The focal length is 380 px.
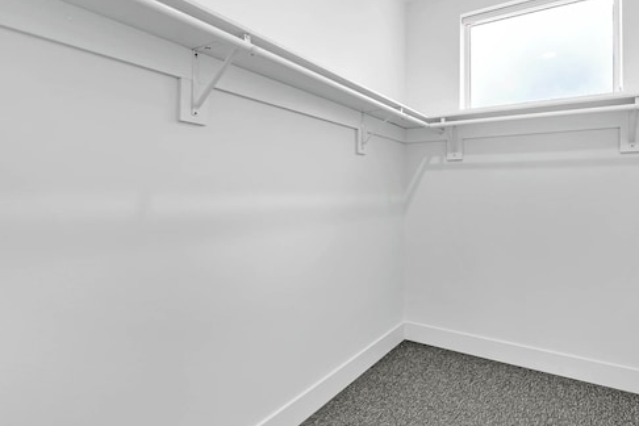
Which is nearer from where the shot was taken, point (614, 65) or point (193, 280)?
point (193, 280)

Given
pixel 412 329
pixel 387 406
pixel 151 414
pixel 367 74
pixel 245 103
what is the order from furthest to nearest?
pixel 412 329
pixel 367 74
pixel 387 406
pixel 245 103
pixel 151 414

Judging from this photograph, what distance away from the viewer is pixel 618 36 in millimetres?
1968

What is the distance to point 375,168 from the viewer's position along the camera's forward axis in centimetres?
235

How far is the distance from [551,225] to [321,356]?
5.06 ft

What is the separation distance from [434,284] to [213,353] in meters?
1.68

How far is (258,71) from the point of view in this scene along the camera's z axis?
148 cm

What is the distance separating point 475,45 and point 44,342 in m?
2.72

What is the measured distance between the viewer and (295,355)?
178 centimetres

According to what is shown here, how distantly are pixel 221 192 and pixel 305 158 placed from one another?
0.51 m

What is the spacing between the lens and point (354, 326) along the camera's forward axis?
7.21ft

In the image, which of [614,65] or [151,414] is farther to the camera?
[614,65]

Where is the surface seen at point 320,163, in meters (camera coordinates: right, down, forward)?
(0.01, -0.25, 1.88)

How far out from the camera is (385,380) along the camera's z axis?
2169 mm

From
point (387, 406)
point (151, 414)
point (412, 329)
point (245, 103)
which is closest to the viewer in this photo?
point (151, 414)

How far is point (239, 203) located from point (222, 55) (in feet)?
1.76

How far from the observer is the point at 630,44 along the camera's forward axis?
1899 millimetres

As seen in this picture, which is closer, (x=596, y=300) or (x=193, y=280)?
(x=193, y=280)

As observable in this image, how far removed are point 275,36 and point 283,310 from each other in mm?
1197

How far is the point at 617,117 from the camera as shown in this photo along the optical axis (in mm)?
1929

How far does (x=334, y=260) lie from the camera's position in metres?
2.02

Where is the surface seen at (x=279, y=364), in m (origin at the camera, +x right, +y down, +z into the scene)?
(-0.17, 0.65, 1.70)

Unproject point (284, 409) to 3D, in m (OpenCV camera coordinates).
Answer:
(-0.14, 0.85, 1.71)
